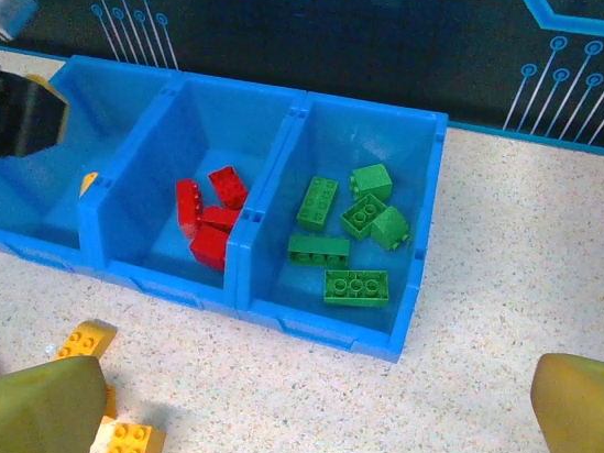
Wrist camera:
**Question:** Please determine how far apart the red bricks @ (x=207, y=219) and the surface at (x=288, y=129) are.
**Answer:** 13.4 cm.

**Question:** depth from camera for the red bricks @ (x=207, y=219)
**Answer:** 47.4 cm.

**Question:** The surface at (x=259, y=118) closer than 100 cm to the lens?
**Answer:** Yes.

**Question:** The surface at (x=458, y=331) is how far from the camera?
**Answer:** 42.5 cm.

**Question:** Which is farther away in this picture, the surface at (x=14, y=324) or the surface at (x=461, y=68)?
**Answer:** The surface at (x=461, y=68).

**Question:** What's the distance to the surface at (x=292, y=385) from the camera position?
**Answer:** 40.8 cm.

